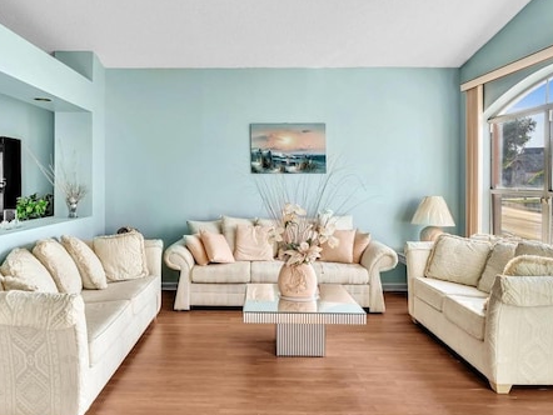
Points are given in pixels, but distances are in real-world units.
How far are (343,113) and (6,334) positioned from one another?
170 inches

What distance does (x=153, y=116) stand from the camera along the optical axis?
5137 millimetres

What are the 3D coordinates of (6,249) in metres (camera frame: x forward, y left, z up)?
(3.12, 2.12, -0.33)

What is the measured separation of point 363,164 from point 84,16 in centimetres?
359

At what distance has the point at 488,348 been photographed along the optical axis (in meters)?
2.87

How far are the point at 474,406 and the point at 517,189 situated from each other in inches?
111

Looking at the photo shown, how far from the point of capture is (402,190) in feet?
17.7

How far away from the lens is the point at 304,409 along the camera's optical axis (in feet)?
8.38

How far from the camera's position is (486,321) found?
115 inches

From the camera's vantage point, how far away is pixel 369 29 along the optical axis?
4411 millimetres

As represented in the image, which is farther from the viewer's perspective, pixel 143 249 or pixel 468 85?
pixel 468 85

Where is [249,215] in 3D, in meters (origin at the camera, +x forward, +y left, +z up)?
(5.29, 0.36, -0.10)

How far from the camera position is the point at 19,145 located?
4785 mm

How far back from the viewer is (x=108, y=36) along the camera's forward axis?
4.31 meters

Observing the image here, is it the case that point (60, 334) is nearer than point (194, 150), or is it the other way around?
point (60, 334)

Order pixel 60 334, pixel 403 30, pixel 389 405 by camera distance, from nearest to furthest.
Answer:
pixel 60 334
pixel 389 405
pixel 403 30

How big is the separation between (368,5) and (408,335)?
312 centimetres

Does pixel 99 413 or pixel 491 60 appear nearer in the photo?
pixel 99 413

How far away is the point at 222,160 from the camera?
17.2 feet

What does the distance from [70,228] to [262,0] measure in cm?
301

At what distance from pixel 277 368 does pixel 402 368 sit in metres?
0.92

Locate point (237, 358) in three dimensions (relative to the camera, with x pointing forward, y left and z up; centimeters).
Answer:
(326, 32, -116)

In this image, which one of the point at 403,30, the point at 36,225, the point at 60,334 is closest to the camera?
the point at 60,334
